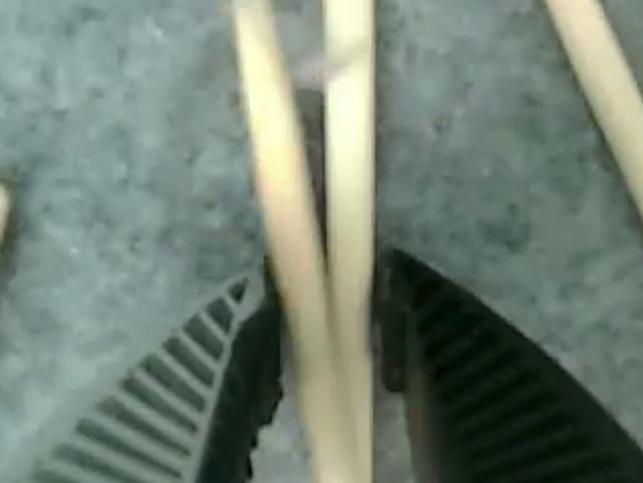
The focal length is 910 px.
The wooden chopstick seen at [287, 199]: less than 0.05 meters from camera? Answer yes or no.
no
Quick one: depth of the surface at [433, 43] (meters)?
~0.107 meters
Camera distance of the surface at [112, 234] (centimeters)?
~11.4 centimeters
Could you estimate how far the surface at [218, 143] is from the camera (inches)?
~4.3 inches
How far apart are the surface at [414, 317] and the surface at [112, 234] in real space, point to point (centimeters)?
~3.8 centimeters
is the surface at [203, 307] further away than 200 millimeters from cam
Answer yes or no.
no
